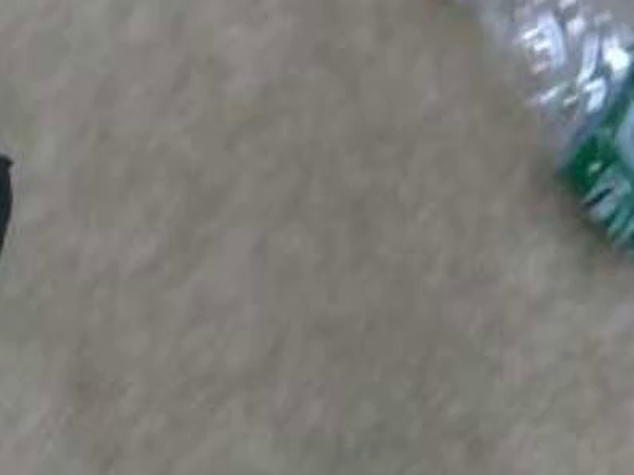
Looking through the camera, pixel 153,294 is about 371 millimetres away.
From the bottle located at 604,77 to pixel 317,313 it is 193 millimetres.
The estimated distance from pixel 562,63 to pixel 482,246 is 93 millimetres.
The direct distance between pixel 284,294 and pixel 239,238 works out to 31 millimetres.
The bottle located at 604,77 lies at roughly 441 millimetres from the camera.
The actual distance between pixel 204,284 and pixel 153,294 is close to 25 millimetres.
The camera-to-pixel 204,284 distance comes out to 379 millimetres.
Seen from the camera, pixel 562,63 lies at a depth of 445 millimetres.
